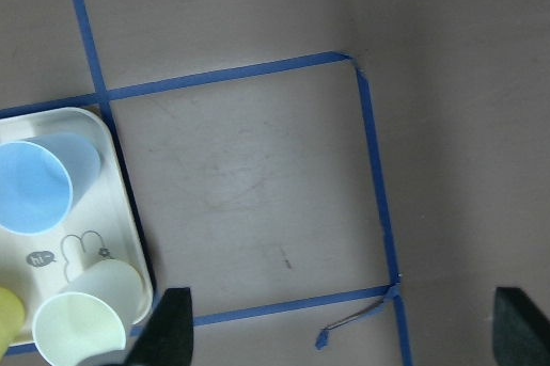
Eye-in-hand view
**Question:** With the gripper at the image centre, which of its sides is more likely to bump the blue cup near [24, 187], left or right?
**Answer:** left

**Question:** If y grows downward from the top of the photo, does the pale cup near [82, 331] have a smaller y than the blue cup near [24, 187]?
**Answer:** no

